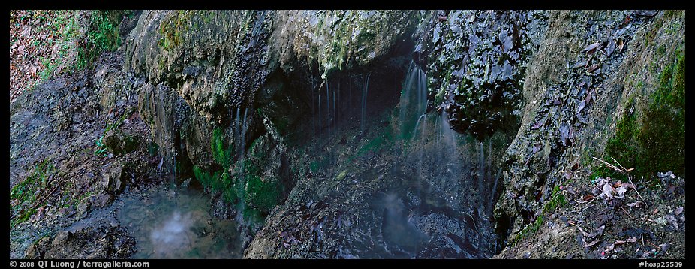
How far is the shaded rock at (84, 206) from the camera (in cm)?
725.0
